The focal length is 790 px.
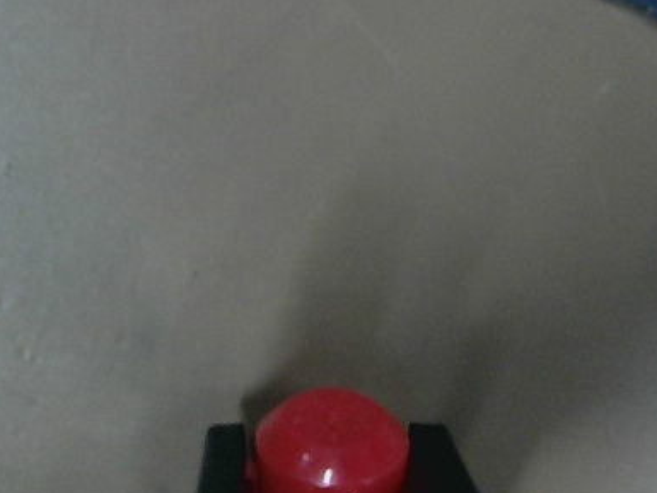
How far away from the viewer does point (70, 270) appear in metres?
0.146

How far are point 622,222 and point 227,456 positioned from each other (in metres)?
0.083

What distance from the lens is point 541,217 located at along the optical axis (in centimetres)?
14.8

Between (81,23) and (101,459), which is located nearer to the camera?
(81,23)

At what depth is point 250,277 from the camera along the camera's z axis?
0.487 ft

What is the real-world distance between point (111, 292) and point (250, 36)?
55 mm

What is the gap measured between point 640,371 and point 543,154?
0.162ft

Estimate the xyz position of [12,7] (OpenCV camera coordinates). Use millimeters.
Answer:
(-54, -40, 128)

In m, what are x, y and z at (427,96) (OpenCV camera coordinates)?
(0.017, -0.026, 0.138)

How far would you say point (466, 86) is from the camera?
0.138m

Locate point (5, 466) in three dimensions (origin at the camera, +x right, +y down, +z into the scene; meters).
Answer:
(-0.066, 0.045, 0.160)

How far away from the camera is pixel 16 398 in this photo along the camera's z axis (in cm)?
15.5

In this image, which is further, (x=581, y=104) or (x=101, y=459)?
(x=101, y=459)

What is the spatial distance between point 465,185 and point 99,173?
0.066 m

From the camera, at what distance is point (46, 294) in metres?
0.147

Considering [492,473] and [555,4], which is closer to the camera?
[555,4]

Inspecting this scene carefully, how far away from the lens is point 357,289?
0.494 feet

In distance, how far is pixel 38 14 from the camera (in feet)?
0.422

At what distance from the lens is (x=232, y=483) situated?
5.20 inches

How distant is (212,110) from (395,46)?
0.034 meters

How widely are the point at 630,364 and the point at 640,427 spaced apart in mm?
15
